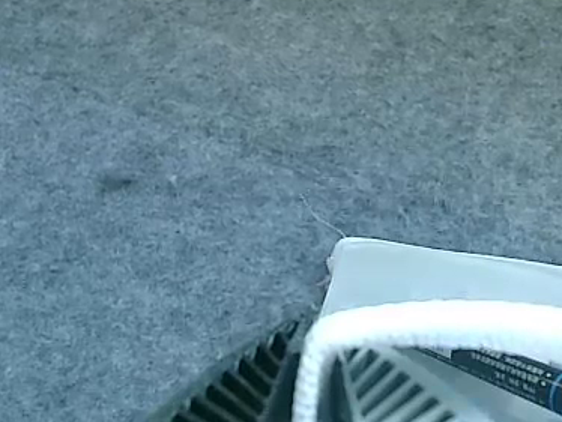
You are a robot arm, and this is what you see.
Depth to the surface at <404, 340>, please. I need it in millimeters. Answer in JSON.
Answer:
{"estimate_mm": 113}
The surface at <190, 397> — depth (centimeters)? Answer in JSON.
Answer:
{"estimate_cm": 10.9}
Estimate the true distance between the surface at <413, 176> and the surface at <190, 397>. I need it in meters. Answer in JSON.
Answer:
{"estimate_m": 0.227}
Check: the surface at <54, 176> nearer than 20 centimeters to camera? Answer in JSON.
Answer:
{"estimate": false}
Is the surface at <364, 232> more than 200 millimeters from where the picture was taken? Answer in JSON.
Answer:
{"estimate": true}
